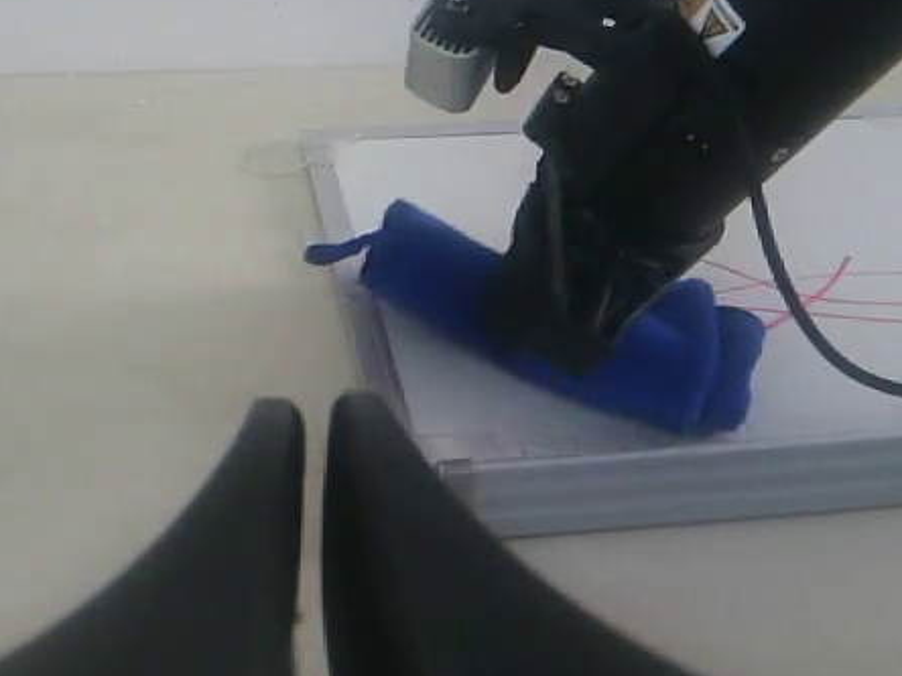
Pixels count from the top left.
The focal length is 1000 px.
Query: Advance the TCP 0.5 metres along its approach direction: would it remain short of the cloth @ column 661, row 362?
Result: no
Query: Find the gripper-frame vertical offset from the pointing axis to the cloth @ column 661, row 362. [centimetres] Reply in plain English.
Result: The up/down offset of the cloth @ column 661, row 362 from the tool axis, in the gripper frame, is 10.1 centimetres down.
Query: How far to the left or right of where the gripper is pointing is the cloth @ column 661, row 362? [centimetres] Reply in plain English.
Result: In the left-right direction, the cloth @ column 661, row 362 is displaced from the claw by 12.7 centimetres right.
